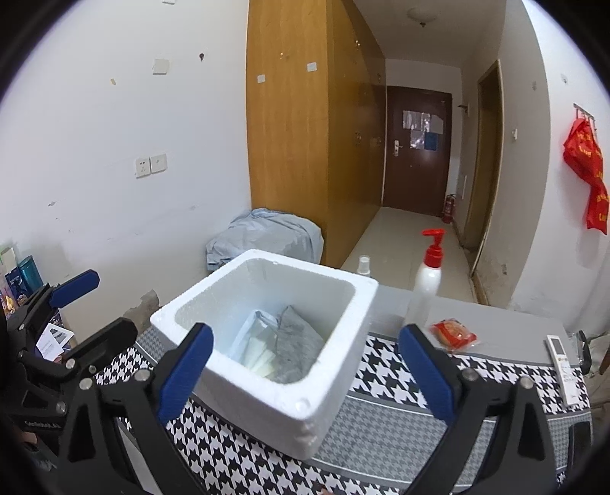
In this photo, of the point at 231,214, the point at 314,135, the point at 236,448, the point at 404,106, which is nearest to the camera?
the point at 236,448

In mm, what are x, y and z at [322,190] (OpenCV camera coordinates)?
(104, -422, 1389)

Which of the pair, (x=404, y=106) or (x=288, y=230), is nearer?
(x=288, y=230)

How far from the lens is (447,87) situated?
230.5 cm

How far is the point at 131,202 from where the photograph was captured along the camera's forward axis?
2.738 ft

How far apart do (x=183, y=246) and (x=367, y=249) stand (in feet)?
5.731

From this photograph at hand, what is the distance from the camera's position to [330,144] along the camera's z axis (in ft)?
4.148

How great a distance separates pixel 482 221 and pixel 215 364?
2.892 m

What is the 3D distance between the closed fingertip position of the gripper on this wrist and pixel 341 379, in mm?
87

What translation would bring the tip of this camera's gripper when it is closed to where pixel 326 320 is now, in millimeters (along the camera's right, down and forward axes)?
(25, 39, 152)

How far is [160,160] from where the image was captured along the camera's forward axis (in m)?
0.914

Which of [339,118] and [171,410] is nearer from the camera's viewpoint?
[171,410]

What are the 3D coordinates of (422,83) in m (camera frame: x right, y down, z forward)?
(1.790, -2.691, 2.478)

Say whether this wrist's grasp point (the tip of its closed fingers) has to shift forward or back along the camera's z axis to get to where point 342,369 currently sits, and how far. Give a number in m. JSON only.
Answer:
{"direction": "forward", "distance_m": 0.038}

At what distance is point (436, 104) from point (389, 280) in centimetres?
291.2

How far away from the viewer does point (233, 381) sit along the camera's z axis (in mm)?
140

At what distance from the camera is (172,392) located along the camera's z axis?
0.066 metres

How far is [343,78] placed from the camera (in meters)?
1.239

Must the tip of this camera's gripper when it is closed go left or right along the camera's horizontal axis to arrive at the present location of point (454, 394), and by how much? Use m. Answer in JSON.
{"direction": "right", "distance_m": 0.051}

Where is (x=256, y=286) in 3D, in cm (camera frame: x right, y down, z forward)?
(-6.7, 3.7, 31.0)

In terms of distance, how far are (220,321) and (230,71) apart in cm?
155.9

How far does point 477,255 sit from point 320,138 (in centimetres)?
168.4

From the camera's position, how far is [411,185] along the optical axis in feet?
10.932

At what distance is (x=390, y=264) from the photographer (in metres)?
2.079

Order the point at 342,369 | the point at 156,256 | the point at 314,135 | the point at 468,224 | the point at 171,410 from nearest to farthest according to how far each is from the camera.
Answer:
the point at 171,410, the point at 342,369, the point at 156,256, the point at 314,135, the point at 468,224

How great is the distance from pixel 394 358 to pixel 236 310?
254 millimetres

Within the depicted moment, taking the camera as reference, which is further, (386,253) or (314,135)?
(386,253)
